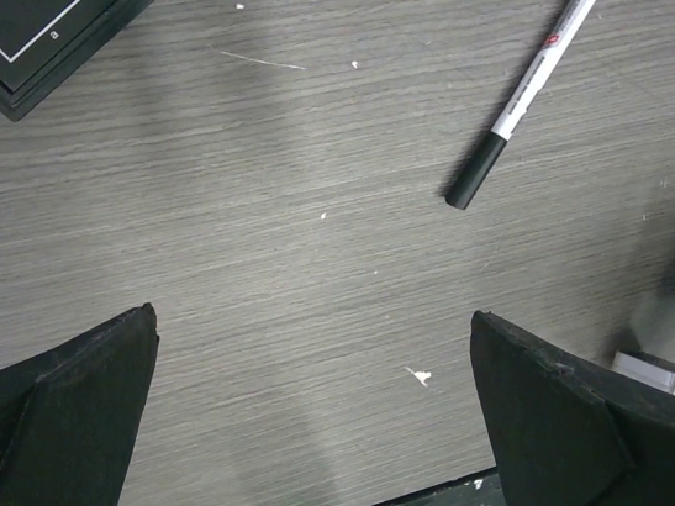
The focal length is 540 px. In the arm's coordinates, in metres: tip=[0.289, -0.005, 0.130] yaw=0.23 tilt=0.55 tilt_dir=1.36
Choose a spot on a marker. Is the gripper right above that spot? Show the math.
Marker: at (475, 165)
Going straight down, the gripper lands at: (252, 204)
Offset right in the picture ≈ 0.113 m
Offset up in the picture ≈ 0.015 m
Picture right, in the arm's axes = (cos(yaw), sin(yaw)) = (cos(0.23), sin(0.23)) = (0.974, 0.228)
Picture up, in the arm's axes = (-sin(yaw), cos(yaw)) = (-0.228, 0.974)
Move = offset right * picture right + offset up * picture up = 0.113 * (0.974, 0.228) + 0.015 * (-0.228, 0.974) = (0.107, 0.040) m
New position = tip + move = (0.289, -0.005) + (0.107, 0.040) = (0.396, 0.035) m
Distance to move = sqrt(0.107^2 + 0.040^2) = 0.114 m
Lined up (within 0.02 m)? 0.114 >= 0.02, so no
